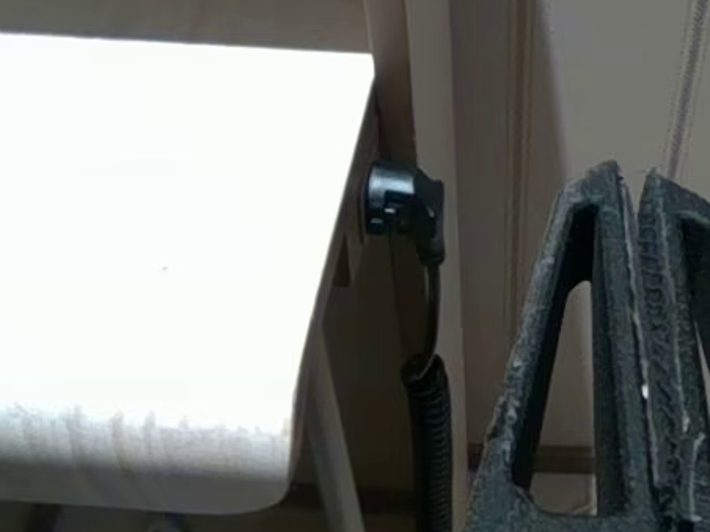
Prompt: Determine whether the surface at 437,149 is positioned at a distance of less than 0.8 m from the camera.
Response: yes

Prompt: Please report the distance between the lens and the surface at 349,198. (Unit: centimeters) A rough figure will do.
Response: 49 cm

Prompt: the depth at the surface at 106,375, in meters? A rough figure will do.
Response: 0.43 m

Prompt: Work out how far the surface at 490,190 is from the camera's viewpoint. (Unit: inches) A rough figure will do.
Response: 35 in

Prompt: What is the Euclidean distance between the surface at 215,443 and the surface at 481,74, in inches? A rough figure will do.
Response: 18 in

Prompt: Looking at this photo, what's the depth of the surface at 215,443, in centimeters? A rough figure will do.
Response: 41 cm

